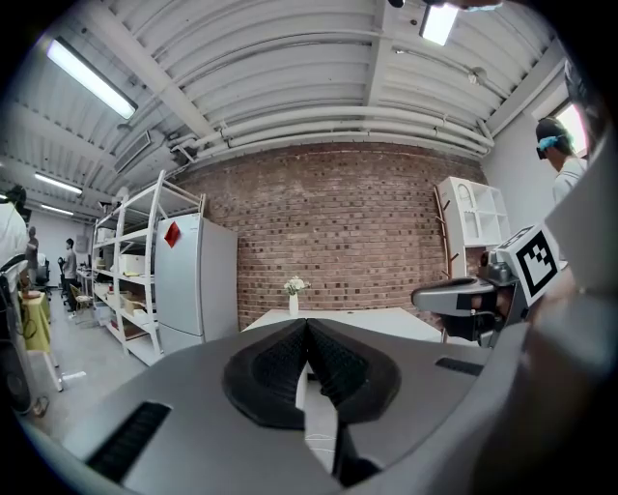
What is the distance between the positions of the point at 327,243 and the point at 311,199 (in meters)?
0.474

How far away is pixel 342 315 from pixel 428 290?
1.096 meters

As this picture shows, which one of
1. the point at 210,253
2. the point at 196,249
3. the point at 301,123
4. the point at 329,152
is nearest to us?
the point at 196,249

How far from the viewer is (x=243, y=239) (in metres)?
1.465

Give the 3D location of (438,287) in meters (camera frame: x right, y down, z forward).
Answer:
(0.177, 0.053, 0.153)

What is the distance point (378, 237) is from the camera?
131.6 cm

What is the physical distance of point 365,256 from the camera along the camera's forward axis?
1.308 metres

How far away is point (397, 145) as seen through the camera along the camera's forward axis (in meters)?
1.411

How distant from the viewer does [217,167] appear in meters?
1.651

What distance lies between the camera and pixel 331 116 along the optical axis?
3.910ft

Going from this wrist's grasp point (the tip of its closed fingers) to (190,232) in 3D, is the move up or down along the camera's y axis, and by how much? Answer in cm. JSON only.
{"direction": "up", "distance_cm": 16.1}

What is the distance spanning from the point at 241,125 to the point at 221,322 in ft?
6.181

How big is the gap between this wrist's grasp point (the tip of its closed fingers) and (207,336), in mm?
1202

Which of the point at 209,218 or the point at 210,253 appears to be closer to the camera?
the point at 210,253

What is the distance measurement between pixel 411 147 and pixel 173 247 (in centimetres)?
269.5

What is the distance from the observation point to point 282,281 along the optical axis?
136.8 cm

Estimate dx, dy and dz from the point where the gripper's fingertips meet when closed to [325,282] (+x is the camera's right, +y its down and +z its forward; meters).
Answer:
(0.165, 0.269, 1.212)

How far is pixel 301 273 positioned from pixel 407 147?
1.981 m

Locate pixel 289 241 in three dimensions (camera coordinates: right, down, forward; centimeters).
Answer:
(-17.5, -6.6, 140.6)

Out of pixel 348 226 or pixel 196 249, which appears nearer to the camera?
pixel 196 249

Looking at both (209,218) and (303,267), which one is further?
(209,218)

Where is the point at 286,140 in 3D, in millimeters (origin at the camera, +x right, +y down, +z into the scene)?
(-230, -1185, 1389)

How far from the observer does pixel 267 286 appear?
1.379 meters

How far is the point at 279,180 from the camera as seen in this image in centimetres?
150.0

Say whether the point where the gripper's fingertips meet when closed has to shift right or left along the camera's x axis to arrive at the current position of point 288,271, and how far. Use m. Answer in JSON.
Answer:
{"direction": "left", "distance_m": 0.189}

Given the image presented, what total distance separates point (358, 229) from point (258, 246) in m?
1.006

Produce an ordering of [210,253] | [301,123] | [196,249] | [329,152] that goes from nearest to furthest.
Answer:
[196,249] → [210,253] → [301,123] → [329,152]
